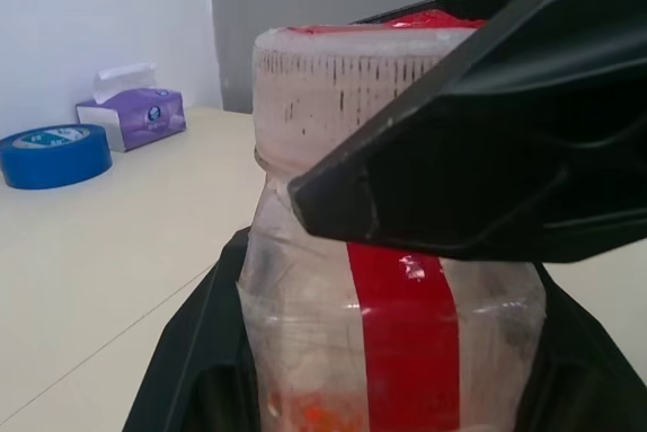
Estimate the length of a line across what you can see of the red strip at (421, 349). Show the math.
Actual size ≈ 1.2 cm
Edge pixels: (365, 356), (457, 345)
Size in pixels = √((457 - 365)² + (356 - 345)²) = 93 px
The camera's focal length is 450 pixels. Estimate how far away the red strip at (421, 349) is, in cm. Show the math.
Depth = focal length × actual size / size in pixels = 450 × 1.2 / 93 = 5.8 cm
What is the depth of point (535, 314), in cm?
6.1
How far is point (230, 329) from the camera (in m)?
0.063
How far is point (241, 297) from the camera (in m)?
0.067
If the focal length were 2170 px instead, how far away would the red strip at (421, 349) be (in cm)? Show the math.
Depth = focal length × actual size / size in pixels = 2170 × 1.2 / 93 = 28.0 cm
